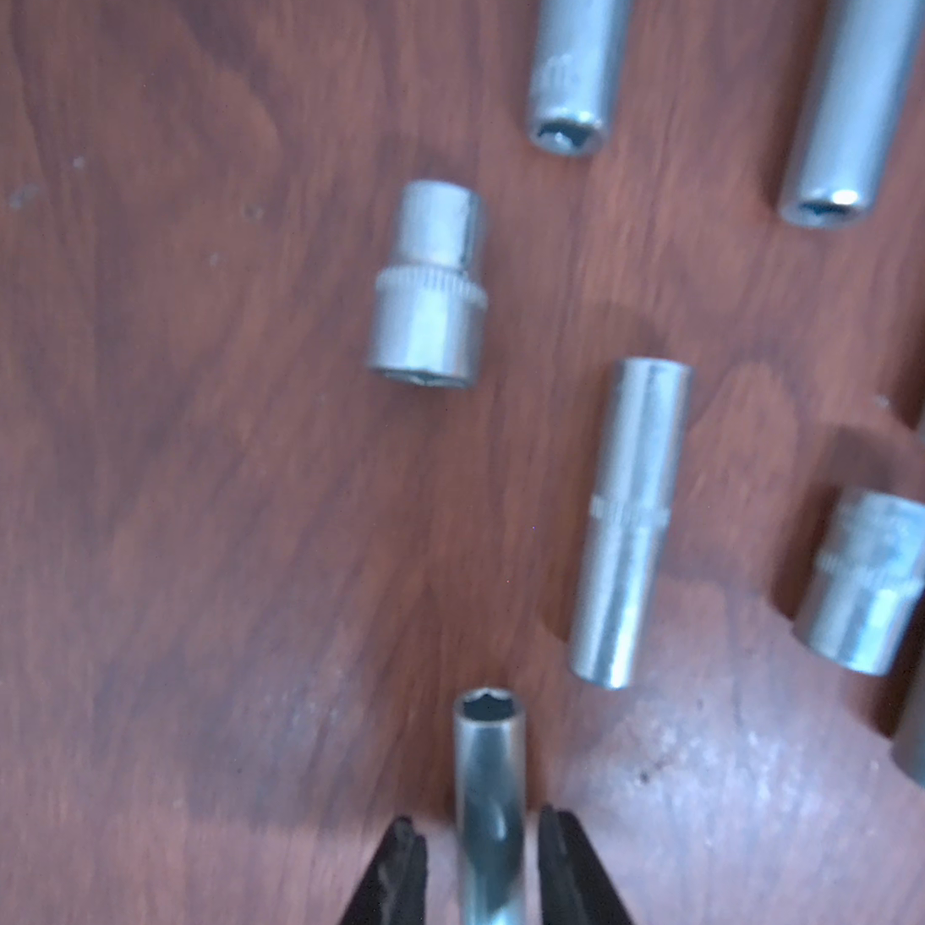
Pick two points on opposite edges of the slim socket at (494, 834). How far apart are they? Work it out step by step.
Real size ≈ 1.1 cm
Edges: (456, 835), (524, 834)
Apparent size = √((524 - 456)² + (835 - 834)²) = 68 px
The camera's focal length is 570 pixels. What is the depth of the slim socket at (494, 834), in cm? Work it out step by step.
Distance from the camera = focal length · real size / apparent size = 570 · 1.1 / 68 = 9.2 cm
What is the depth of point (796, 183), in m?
0.08
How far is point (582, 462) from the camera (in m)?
0.09
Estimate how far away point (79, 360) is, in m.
0.09
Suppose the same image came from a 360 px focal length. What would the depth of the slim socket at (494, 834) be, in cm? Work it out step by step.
Distance from the camera = focal length · real size / apparent size = 360 · 1.1 / 68 = 5.8 cm
